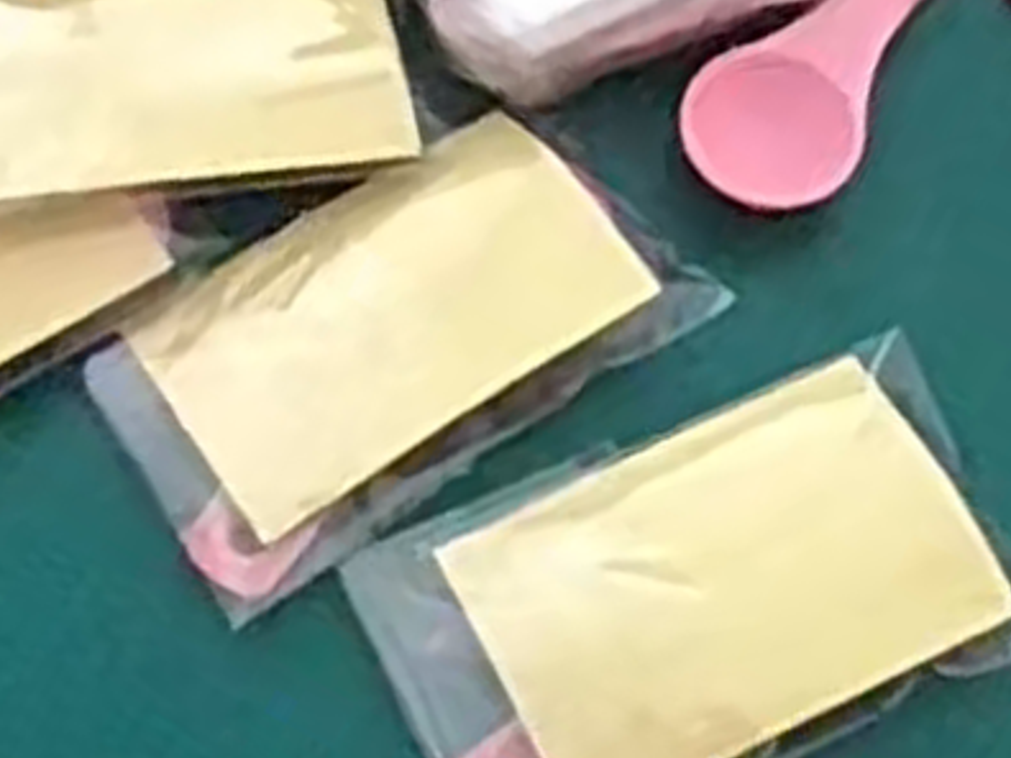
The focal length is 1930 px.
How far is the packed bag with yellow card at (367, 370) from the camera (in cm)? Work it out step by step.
Edge pixels: (156, 504), (615, 199)
Real size ≈ 10.7 cm
Size in the image = √((615 − 156)² + (504 − 199)²) = 551 px
Depth = focal length × real size / size in the image = 1930 × 10.7 / 551 = 37.5 cm
